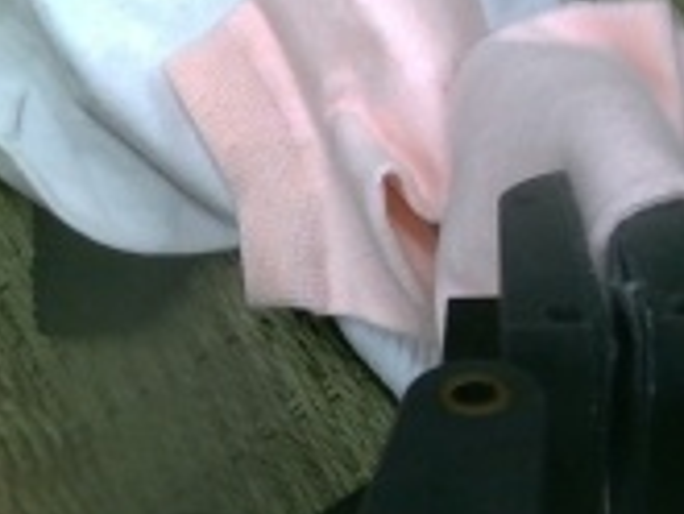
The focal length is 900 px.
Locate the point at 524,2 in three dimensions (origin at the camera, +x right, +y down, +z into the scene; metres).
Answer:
(0.045, -0.063, 0.216)

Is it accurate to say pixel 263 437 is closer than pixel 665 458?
No

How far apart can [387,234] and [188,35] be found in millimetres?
77

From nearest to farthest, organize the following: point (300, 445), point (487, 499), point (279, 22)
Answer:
point (487, 499) < point (279, 22) < point (300, 445)

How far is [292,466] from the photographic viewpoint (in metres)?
0.236

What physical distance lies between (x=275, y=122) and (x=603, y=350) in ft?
0.476

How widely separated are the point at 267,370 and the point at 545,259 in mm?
160

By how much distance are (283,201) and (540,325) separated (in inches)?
5.58

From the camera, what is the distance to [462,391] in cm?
7.3

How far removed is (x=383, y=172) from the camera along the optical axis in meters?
0.179

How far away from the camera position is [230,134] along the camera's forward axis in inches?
8.50

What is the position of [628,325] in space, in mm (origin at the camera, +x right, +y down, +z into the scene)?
(27, 6, 81)

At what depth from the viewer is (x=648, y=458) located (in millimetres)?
79

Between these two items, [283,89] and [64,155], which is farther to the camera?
[64,155]

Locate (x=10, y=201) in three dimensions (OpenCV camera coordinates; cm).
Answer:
(-8.6, -1.5, 25.8)

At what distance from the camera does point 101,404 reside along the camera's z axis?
247 mm

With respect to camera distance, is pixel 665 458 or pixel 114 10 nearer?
pixel 665 458

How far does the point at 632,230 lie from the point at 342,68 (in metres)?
0.111

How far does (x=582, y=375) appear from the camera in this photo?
0.077 m

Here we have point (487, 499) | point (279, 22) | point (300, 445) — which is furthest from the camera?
point (300, 445)

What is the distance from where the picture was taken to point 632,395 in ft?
0.262

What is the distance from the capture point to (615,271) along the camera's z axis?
3.48 inches

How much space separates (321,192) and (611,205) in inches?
4.60
